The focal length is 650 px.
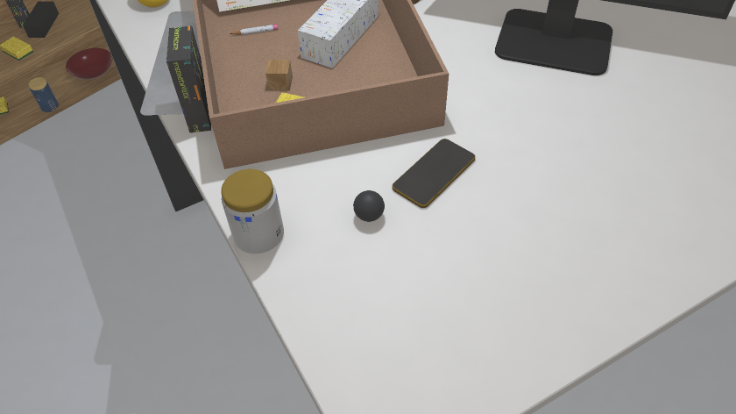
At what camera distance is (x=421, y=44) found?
3.922 feet

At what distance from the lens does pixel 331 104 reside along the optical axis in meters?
1.076

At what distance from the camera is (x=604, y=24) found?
134.4 cm

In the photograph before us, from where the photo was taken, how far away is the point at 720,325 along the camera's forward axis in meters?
1.855

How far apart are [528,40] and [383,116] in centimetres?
39.8

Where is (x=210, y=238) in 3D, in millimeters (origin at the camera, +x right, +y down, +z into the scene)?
(-508, 101, 2100)

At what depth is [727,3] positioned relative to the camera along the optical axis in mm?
1153

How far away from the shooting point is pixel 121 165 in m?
2.315

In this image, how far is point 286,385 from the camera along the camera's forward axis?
1.774 meters

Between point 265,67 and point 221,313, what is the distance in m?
0.893

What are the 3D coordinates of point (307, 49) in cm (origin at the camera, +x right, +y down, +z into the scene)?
(-11.8, -30.9, 127.9)

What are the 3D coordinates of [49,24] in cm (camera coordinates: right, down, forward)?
(-118.1, -67.4, 241.4)

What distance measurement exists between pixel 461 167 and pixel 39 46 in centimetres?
190.7

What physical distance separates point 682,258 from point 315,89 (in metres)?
0.705

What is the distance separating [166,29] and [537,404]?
1059 millimetres

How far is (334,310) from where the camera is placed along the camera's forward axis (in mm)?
945

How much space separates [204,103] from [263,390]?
0.919m

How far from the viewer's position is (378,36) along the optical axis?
135.0 cm
